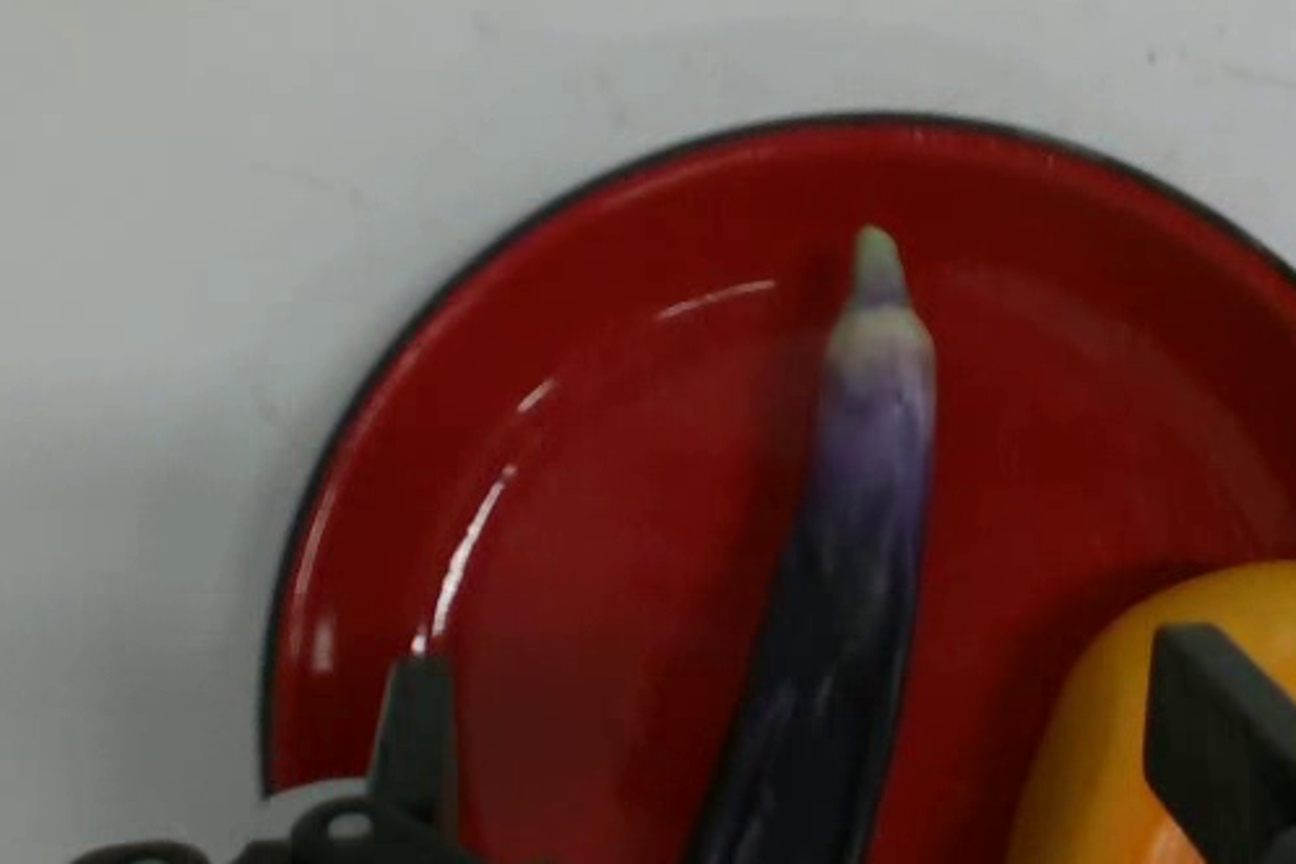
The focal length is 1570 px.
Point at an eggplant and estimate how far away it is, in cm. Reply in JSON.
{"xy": [782, 836], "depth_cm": 30.5}
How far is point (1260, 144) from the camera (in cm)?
34.6
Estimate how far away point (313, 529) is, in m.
0.322
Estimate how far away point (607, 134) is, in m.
0.365
